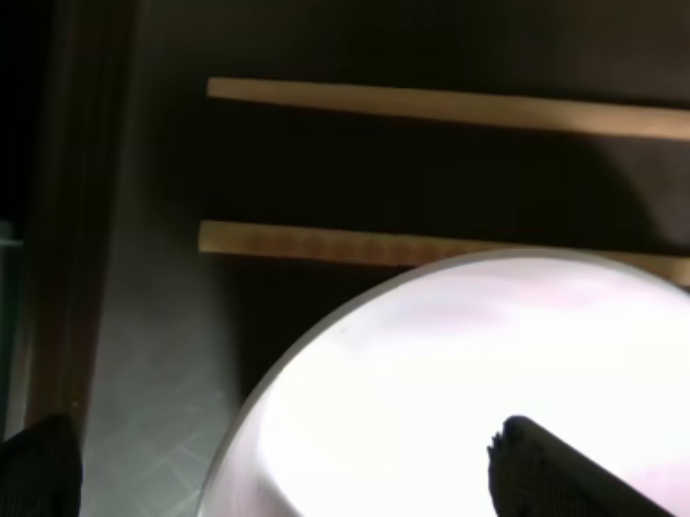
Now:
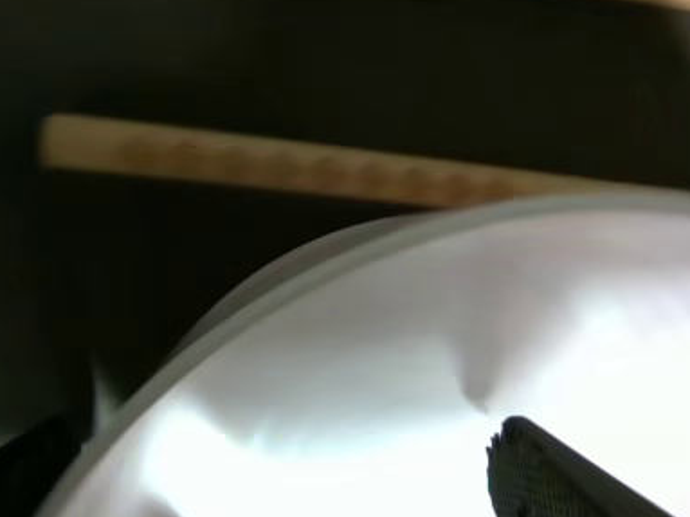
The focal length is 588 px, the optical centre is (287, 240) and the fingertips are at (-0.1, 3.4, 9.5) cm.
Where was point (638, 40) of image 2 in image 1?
[574, 157]
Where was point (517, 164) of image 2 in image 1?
[495, 239]
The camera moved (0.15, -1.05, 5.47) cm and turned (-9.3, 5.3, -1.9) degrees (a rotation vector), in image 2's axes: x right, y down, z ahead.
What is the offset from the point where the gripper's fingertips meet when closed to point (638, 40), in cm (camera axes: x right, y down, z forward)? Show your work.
In image 1: (574, 157)
Lens distortion: small
Without the rotation = (574, 157) rotated by (9.3, -5.3, 1.9) degrees = (522, 71)
Disparity in x = 522 − 638 = -116 px
Pixels from centre = 522 − 287 = 235 px
Depth = (focal length × move right − pixels from centre × move ahead) ÷ disparity = (588 × 0.15 − 235 × 5.47) ÷ (-116) = (88.2 − 1285.45) ÷ (-116) = -1197.25 ÷ (-116) = 10.3 cm
Right of the camera = (x − centre x) × depth ÷ focal length = (638 − 287) × 10.3 ÷ 588 = 6.1 cm
Down from the camera = (y − centre y) × depth ÷ focal length = (40 − 240) × 10.3 ÷ 588 = -3.5 cm
Offset = (right, down, depth) − fingertips = (6.1, -3.5, 10.3) − (-0.1, 3.4, 9.5) = (6.2, -6.9, 0.8) cm
Would closing now pinch that exact spot? no
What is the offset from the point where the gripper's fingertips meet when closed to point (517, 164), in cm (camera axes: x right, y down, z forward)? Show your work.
In image 1: (495, 239)
Lens distortion: small
Without the rotation = (495, 239) rotated by (9.3, -5.3, 1.9) degrees = (439, 150)
Disparity in x = 439 − 517 = -78 px
Pixels from centre = 439 − 287 = 152 px
Depth = (focal length × move right − pixels from centre × move ahead) ÷ disparity = (588 × 0.15 − 152 × 5.47) ÷ (-78) = (88.2 − 831.44) ÷ (-78) = -743.24 ÷ (-78) = 9.5 cm
Right of the camera = (x − centre x) × depth ÷ focal length = (517 − 287) × 9.5 ÷ 588 = 3.7 cm
Down from the camera = (y − centre y) × depth ÷ focal length = (164 − 240) × 9.5 ÷ 588 = -1.2 cm
Offset = (right, down, depth) − fingertips = (3.7, -1.2, 9.5) − (-0.1, 3.4, 9.5) = (3.8, -4.6, 0.0) cm
Would closing now pinch that exact spot? no
